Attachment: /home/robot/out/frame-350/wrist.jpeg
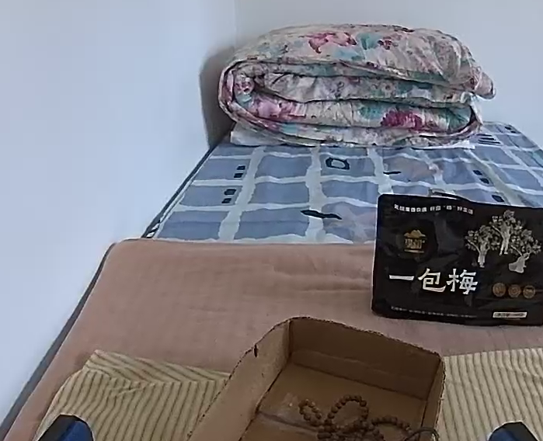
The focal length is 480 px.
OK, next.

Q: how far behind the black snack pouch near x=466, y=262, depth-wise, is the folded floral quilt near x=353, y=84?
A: I'd say 69.3 cm.
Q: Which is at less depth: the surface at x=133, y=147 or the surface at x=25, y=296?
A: The surface at x=25, y=296 is the nearer one.
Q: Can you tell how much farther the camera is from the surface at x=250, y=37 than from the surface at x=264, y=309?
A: About 106.2 cm further away.
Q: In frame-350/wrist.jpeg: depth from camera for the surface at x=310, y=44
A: 119.9 cm from the camera.
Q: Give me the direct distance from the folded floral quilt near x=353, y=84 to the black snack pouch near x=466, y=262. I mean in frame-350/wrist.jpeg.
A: approx 80.8 cm
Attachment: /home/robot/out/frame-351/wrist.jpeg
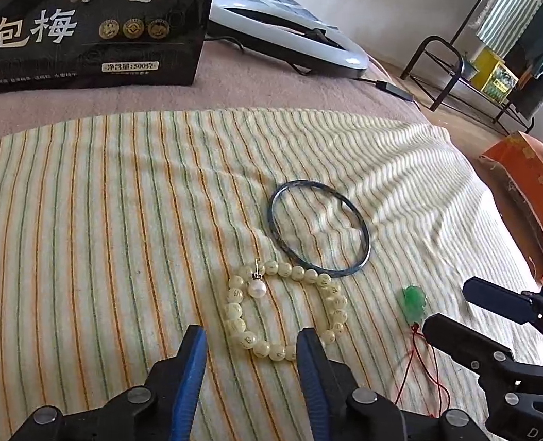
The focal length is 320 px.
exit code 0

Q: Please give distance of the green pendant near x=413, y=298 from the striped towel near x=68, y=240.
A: approx 20.3 cm
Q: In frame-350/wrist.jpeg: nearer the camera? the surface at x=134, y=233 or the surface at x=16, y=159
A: That's the surface at x=16, y=159.
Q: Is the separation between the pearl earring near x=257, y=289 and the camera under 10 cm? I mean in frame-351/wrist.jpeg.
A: No
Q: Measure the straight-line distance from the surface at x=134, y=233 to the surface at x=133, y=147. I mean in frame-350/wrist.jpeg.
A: That's roughly 15.3 cm.
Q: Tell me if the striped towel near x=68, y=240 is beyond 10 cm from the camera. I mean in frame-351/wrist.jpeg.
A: Yes
